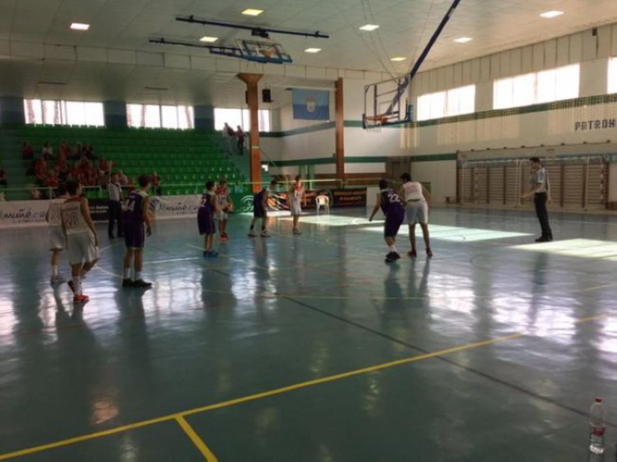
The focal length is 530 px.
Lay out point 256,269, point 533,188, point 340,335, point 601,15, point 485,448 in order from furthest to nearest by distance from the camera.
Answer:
point 601,15
point 533,188
point 256,269
point 340,335
point 485,448

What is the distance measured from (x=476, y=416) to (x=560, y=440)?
57 centimetres

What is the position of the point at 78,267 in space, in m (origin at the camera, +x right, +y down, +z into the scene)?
(-3.35, 0.52, 7.73)

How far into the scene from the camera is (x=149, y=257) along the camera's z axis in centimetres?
1211

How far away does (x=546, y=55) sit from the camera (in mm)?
24484

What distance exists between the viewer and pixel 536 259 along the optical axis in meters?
10.7

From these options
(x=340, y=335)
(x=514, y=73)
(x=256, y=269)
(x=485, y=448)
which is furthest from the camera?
(x=514, y=73)

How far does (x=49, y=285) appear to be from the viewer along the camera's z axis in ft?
30.0

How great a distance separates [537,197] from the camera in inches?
526

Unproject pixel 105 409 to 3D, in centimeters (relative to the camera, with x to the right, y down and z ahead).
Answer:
(-156, 137, 409)

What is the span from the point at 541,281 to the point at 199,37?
737 inches

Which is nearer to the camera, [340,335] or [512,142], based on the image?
[340,335]

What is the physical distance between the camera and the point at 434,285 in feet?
27.6

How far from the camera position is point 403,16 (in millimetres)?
19953

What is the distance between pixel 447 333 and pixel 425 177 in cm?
2712

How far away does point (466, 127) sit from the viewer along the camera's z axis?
29016mm

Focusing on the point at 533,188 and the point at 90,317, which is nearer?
the point at 90,317

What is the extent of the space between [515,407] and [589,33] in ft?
77.5

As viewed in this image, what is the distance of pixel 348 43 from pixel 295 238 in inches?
504

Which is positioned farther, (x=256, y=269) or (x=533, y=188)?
(x=533, y=188)

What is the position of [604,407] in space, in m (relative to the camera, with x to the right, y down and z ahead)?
(2.17, 1.29, 3.89)

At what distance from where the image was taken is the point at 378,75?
104ft

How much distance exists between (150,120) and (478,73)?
22621 millimetres
